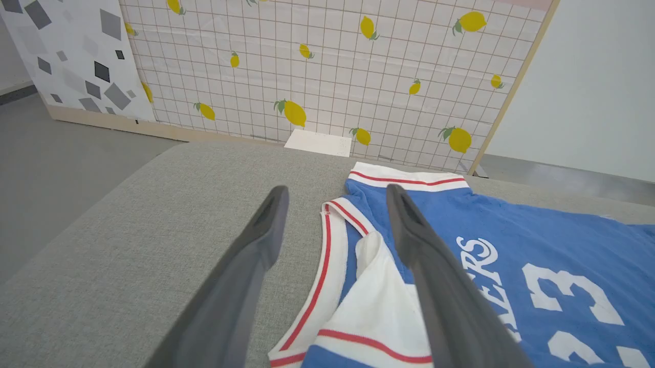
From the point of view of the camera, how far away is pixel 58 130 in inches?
42.30

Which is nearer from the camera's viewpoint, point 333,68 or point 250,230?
point 250,230

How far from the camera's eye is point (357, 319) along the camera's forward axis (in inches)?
7.12

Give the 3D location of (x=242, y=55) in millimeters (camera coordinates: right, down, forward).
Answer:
(-275, -390, 812)

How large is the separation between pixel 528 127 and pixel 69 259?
1.350 m

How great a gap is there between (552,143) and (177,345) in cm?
139.1

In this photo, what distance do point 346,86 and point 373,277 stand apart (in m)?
0.724

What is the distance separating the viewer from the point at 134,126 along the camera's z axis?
1058 millimetres

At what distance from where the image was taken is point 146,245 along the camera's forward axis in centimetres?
24.5

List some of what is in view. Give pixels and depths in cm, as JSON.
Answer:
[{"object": "lemon-printed grid panel", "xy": [332, 67], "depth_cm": 79.4}]

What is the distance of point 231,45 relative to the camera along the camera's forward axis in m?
0.798

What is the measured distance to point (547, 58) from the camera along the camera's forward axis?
848 mm

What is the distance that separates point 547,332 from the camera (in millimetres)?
199

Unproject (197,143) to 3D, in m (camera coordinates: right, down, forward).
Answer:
(-0.229, -0.055, 0.439)

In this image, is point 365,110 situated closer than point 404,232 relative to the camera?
No

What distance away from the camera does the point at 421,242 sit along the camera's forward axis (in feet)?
0.253

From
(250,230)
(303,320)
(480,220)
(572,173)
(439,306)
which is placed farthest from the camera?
(572,173)

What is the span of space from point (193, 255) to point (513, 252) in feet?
1.092
